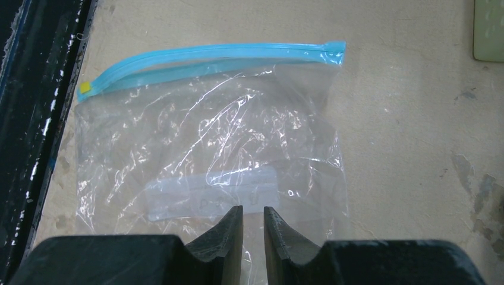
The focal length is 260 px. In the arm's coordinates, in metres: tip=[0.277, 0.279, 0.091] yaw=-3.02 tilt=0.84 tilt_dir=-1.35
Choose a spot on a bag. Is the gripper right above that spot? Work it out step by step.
Bag: at (207, 138)
Spot straight below the gripper: (262, 196)
Offset right in the picture ≈ -0.051 m
Offset up in the picture ≈ 0.053 m
Picture right, in the arm's axes = (cos(yaw), sin(yaw)) = (cos(-3.02), sin(-3.02)) = (-0.993, -0.121)
Picture up, in the arm's axes = (-sin(yaw), cos(yaw)) = (0.121, -0.993)
Move = offset right * picture right + offset up * picture up = -0.051 * (-0.993, -0.121) + 0.053 * (0.121, -0.993) = (0.057, -0.046) m
New position = tip + move = (0.277, 0.279) + (0.057, -0.046) = (0.334, 0.233) m
Length of the move = sqrt(0.057^2 + (-0.046)^2) = 0.073 m
Lined up (within 0.02 m)? 0.073 >= 0.02, so no
